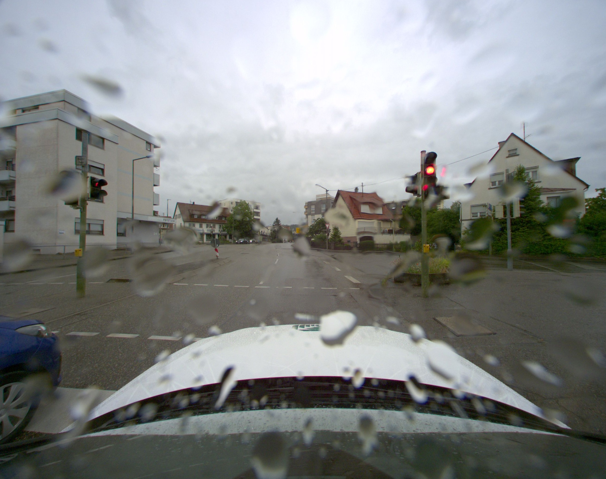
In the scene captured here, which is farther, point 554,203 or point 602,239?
point 554,203

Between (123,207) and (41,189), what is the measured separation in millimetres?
7203

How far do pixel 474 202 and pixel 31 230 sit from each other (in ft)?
138

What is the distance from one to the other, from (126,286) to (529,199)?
2645cm

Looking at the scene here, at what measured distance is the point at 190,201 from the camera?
75.5 m

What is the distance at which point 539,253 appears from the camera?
1762cm

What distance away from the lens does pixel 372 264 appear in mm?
13082

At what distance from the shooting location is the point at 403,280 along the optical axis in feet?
23.0

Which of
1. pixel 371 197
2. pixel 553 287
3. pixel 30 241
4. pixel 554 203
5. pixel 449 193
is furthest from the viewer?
pixel 371 197

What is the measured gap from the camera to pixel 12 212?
2183 cm

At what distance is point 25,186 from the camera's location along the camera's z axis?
2082 centimetres

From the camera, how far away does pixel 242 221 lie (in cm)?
7190

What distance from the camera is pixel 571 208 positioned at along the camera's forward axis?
17239 millimetres

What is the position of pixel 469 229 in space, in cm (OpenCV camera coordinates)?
(1494, -79, 2089)

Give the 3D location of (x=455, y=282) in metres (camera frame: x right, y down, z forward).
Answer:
(4.44, 1.32, 6.81)

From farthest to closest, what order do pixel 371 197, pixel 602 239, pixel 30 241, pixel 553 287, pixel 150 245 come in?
pixel 371 197, pixel 150 245, pixel 30 241, pixel 602 239, pixel 553 287

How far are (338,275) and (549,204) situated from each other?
65.6 feet

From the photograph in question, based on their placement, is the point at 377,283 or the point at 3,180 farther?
the point at 3,180

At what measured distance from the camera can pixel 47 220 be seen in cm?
2019

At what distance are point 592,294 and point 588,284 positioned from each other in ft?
5.27

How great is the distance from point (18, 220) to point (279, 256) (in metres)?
24.6

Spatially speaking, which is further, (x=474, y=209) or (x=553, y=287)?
(x=474, y=209)

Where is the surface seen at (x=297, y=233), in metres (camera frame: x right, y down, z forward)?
(-2.79, -1.42, 62.70)
